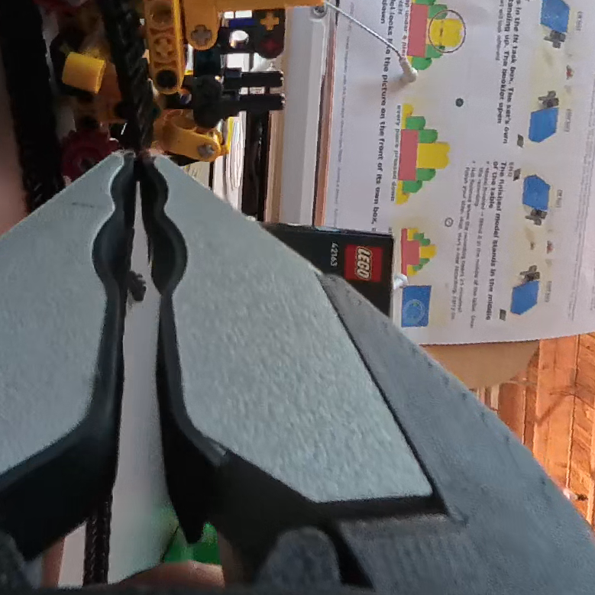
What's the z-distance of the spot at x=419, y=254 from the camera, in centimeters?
Around 48.8 centimeters.
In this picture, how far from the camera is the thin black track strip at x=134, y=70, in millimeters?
Close to 133 millimeters.
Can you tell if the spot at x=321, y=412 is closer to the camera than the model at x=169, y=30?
yes
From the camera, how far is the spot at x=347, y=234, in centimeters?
36.7 centimeters, roughly.
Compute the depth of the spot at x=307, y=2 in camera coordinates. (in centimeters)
It's 14.0 centimeters away.
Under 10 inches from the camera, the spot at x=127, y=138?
yes
